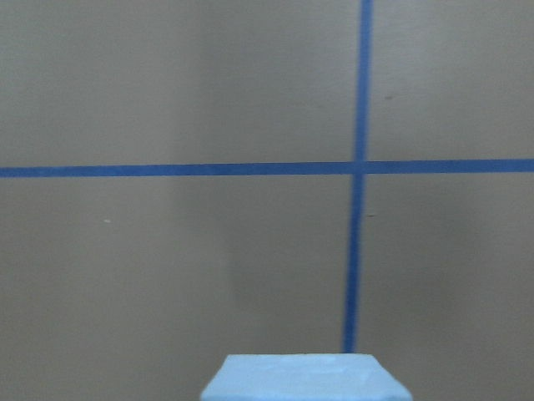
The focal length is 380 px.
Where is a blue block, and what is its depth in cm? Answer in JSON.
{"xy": [306, 376], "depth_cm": 13.0}
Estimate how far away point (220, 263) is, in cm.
32.0
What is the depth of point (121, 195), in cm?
34.2
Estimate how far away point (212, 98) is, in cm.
33.9
